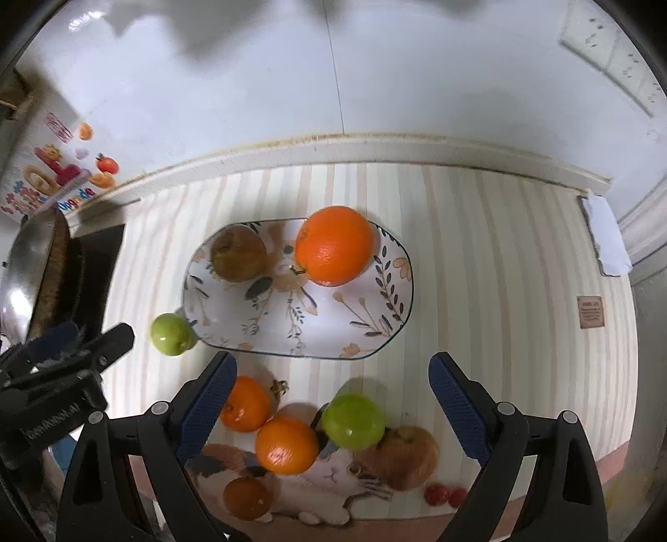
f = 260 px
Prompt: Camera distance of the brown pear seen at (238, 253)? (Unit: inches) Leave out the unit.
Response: 10.2

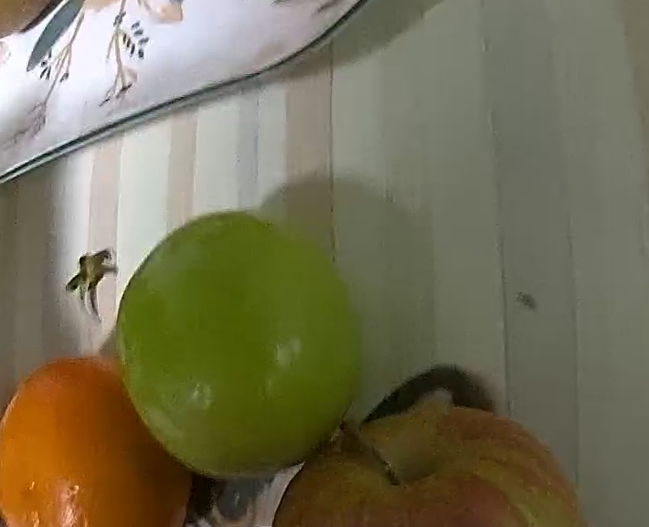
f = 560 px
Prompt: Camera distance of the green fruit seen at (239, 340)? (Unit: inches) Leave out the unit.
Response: 4.0

